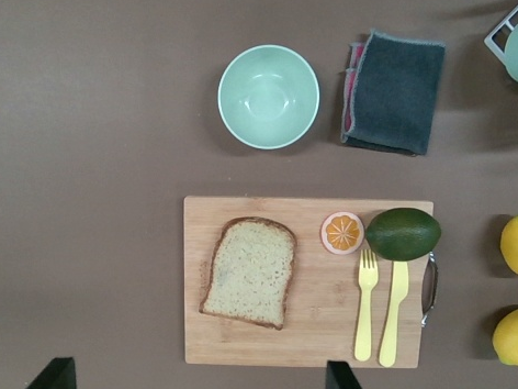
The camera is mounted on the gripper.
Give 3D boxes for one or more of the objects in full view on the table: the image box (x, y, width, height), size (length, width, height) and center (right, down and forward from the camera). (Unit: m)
- dark folded cloth: [341, 31, 105, 124]; [0.143, 0.116, 0.043]; [0.167, -0.126, 0.549] m
- mint green bowl: [218, 45, 101, 104]; [0.119, 0.116, 0.047]; [0.011, -0.120, 0.544] m

